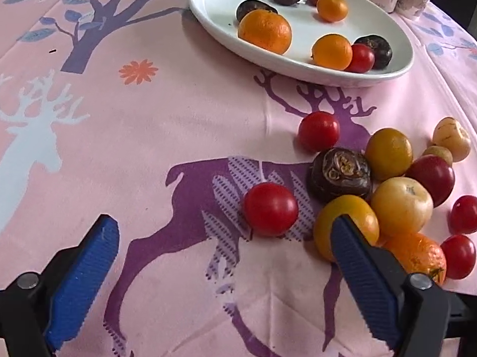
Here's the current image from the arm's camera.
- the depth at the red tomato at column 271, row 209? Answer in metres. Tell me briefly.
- The camera sees the red tomato at column 271, row 209 at a depth of 0.156 m.
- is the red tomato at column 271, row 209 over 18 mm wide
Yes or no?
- yes
